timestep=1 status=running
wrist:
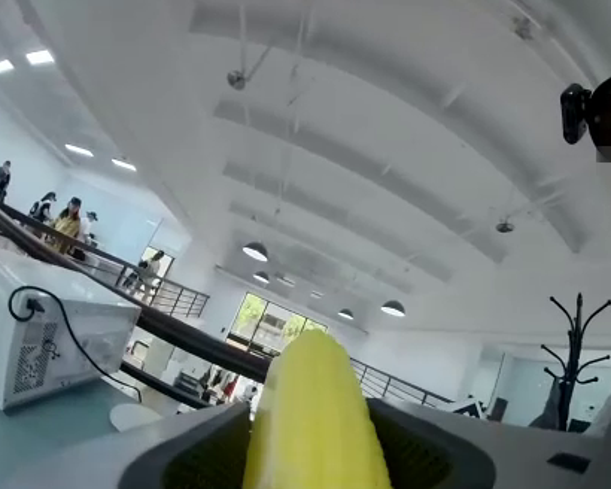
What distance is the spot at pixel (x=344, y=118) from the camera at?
279 cm.
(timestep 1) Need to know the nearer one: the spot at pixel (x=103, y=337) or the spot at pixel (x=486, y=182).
The spot at pixel (x=103, y=337).
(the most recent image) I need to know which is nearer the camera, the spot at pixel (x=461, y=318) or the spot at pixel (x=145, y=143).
The spot at pixel (x=145, y=143).
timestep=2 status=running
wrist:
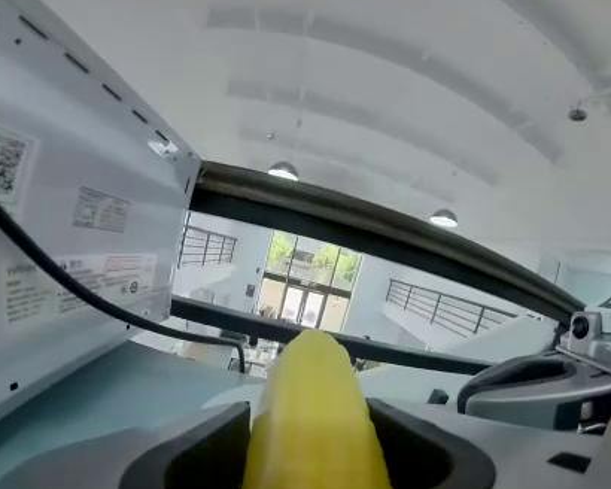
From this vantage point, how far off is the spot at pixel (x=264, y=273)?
620 cm.
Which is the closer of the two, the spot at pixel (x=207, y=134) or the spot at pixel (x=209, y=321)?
The spot at pixel (x=209, y=321).
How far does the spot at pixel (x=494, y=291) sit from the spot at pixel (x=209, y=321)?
52 cm.
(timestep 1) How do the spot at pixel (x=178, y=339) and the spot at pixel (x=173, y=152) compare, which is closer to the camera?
The spot at pixel (x=178, y=339).
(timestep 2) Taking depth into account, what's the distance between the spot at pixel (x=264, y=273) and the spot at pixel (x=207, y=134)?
374 cm.
